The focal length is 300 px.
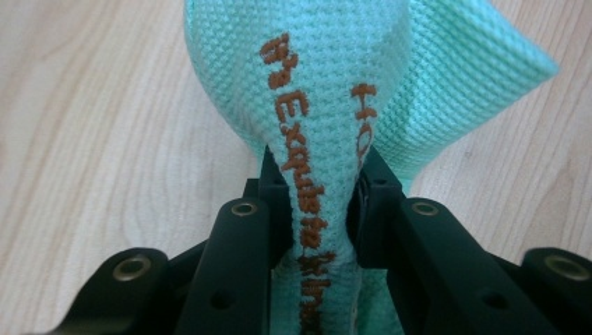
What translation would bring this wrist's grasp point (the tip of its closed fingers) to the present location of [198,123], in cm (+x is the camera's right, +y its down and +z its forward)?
(-5.2, -2.1, 2.1)

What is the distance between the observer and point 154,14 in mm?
141

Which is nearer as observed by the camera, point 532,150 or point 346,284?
point 346,284

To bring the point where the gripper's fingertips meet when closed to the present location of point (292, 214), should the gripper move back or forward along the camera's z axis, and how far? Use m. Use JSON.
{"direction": "back", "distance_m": 0.028}

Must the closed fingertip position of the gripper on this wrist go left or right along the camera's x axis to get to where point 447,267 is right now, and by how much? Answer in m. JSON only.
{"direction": "right", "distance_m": 0.018}

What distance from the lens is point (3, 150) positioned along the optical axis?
0.137 meters

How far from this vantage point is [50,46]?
14.2cm

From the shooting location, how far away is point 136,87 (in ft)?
0.449

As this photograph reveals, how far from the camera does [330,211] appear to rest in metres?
0.081

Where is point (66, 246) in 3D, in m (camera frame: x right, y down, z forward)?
(-0.100, 0.034, 0.130)

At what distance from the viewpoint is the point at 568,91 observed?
0.413 ft

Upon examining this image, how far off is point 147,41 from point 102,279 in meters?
0.120

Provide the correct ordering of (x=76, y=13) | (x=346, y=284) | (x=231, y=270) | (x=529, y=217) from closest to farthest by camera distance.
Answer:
(x=231, y=270) < (x=346, y=284) < (x=529, y=217) < (x=76, y=13)

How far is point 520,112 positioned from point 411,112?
0.062 metres

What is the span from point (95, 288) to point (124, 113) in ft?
0.336

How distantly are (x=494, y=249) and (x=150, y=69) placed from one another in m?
0.166

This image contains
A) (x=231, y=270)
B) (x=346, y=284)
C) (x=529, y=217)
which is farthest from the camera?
(x=529, y=217)

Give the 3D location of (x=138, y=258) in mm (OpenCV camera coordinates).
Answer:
(-32, 19, 62)

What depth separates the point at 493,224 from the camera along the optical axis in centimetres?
12.1

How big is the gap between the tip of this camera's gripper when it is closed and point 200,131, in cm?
5.8

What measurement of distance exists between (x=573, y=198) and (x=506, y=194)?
0.026 m

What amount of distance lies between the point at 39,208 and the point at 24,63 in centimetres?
6.9

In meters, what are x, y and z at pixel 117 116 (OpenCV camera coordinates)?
(-0.080, -0.023, 0.136)

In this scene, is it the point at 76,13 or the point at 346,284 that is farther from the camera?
the point at 76,13

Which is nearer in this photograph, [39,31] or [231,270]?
[231,270]

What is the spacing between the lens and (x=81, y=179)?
13.3 centimetres

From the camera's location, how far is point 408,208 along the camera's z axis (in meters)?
0.076
